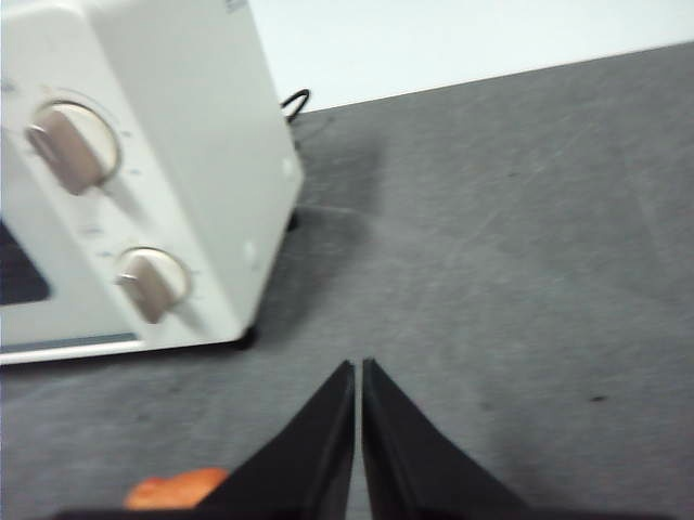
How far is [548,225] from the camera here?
0.361 metres

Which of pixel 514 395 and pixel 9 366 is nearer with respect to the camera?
pixel 514 395

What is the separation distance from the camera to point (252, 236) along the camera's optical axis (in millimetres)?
309

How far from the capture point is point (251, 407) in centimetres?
27.7

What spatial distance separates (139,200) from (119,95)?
0.050 metres

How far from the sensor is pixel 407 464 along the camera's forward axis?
7.6cm

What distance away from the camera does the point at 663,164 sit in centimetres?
39.9

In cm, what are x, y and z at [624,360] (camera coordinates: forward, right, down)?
(25.2, 13.7, 5.2)

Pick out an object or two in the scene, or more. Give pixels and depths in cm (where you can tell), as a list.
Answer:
- bread [175,491]: 20.4 cm
- black cable [305,94]

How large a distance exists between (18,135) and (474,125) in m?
0.443

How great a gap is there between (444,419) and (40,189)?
0.742 feet

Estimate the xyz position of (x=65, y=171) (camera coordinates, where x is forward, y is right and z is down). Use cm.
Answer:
(20.5, -12.1, -3.6)

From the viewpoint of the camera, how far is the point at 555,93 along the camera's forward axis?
0.570 m

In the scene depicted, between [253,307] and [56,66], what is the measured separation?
0.517 ft

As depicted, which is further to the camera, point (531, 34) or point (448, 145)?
point (531, 34)

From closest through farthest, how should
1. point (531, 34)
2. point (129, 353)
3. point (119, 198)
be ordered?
point (119, 198) → point (129, 353) → point (531, 34)

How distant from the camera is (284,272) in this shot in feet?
1.258

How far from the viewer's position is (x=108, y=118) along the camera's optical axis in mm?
208
